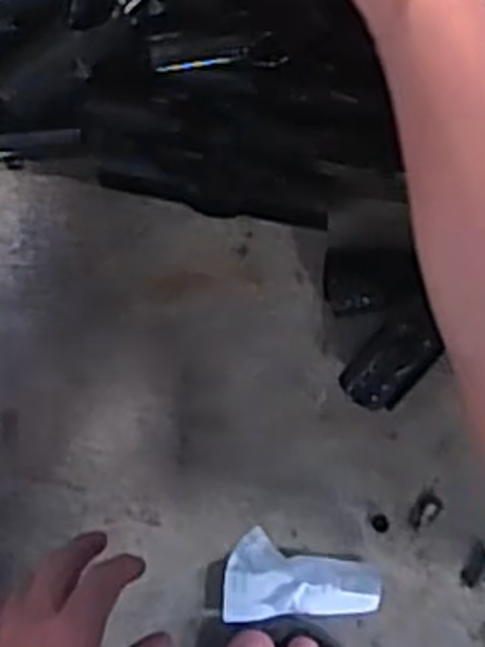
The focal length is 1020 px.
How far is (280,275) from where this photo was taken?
595mm

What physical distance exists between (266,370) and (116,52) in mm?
199

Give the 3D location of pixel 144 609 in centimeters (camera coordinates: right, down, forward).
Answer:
(-6.0, 17.5, 61.6)

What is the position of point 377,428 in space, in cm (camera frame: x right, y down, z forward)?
(8.0, 6.3, 60.7)

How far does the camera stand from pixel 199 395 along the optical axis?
0.603 m

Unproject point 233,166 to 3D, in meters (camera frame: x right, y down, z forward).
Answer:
(-0.005, -0.086, 0.558)

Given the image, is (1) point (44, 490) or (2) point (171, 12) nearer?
(2) point (171, 12)

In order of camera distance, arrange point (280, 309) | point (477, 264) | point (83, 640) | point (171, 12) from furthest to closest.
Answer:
point (280, 309), point (171, 12), point (83, 640), point (477, 264)

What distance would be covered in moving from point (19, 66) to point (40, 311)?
14.0 centimetres

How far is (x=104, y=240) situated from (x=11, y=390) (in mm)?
106

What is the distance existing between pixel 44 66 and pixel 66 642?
295 millimetres

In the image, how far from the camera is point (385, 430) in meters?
0.607

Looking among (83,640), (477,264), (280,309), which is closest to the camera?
(477,264)

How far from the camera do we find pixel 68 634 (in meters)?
0.455

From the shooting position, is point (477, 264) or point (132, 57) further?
point (132, 57)

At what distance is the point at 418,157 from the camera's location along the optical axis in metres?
0.420

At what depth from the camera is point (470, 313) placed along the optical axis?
0.391m

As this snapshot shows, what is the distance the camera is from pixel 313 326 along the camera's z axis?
600 millimetres

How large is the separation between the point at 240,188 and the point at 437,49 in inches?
6.98

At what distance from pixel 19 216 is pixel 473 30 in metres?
0.289

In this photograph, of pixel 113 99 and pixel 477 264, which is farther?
pixel 113 99

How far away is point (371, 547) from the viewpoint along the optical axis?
0.619m

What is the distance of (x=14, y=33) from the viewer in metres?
0.534
